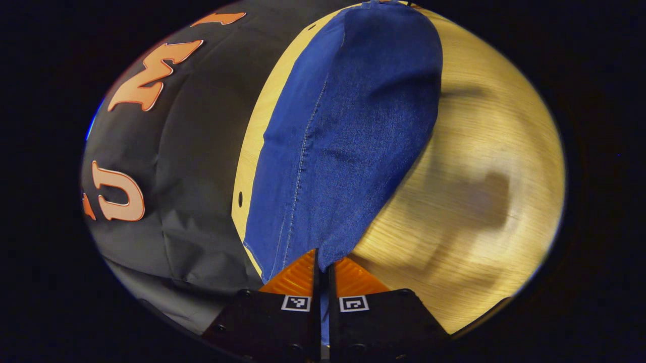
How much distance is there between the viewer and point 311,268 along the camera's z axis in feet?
0.343

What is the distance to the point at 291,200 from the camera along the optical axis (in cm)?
23.5

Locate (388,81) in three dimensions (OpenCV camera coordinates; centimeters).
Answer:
(6.7, -11.7, 12.1)

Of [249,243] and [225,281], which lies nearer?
[249,243]

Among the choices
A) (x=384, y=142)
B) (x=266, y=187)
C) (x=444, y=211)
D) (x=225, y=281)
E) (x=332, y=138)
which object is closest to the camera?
(x=444, y=211)

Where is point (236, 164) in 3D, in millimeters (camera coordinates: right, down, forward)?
(-377, -100, 640)

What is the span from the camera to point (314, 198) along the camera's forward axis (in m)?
0.191

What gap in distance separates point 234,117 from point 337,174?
2.037 feet

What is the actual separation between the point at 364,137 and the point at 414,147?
0.171 feet

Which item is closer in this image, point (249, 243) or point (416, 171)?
point (416, 171)

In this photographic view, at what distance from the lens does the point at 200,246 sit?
20.99 inches

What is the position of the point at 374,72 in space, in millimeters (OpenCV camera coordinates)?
(60, -144, 134)

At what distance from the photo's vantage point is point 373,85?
0.137 metres

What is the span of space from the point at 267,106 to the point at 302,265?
542 mm

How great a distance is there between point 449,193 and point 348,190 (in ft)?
0.307

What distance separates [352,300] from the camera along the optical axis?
0.061m

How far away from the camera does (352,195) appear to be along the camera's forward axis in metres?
0.151

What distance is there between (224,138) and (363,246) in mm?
668

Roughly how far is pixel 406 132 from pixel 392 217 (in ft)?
0.267

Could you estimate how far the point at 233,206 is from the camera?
64.2 cm

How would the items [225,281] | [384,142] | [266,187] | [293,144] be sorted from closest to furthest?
[384,142], [293,144], [266,187], [225,281]

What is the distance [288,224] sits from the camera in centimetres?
23.7

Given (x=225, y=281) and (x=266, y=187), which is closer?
(x=266, y=187)
